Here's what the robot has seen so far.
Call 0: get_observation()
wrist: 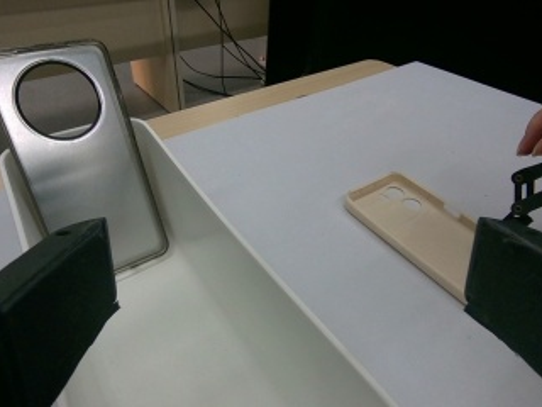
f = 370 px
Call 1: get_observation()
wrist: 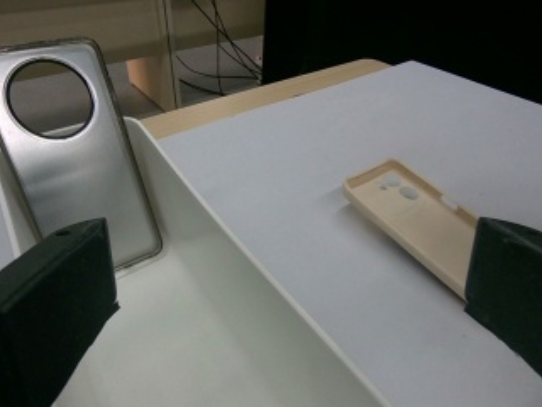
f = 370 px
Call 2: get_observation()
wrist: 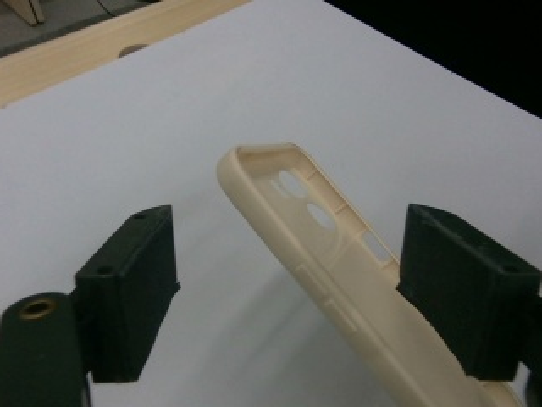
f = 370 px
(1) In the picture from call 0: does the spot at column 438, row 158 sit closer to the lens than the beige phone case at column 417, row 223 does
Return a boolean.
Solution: False
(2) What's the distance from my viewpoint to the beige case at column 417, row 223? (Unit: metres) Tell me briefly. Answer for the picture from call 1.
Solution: 0.33 meters from the camera.
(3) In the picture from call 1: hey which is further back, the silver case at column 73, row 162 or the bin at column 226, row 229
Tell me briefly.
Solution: The silver case is the farther one.
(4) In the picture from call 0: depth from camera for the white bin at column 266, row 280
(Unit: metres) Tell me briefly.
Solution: Depth: 0.18 meters.
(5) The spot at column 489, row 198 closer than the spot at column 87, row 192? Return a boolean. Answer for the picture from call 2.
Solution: False
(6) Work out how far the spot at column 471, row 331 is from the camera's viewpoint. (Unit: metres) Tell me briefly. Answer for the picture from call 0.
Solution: 0.26 meters or so.
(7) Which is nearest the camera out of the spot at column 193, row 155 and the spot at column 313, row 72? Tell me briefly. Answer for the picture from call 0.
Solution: The spot at column 193, row 155 is nearer.
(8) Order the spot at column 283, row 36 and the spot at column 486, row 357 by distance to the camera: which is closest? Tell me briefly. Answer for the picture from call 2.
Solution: The spot at column 486, row 357, by the look of it.
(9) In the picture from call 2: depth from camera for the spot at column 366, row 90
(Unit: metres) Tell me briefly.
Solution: Close to 0.39 meters.
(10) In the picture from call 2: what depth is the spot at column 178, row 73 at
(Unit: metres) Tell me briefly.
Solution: Somewhere near 0.37 meters.
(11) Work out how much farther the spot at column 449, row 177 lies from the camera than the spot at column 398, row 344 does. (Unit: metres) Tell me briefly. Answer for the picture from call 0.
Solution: Roughly 0.15 meters.
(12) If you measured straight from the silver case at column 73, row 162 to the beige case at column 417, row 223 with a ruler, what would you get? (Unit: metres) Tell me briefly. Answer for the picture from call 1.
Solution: My estimate is 0.28 meters.
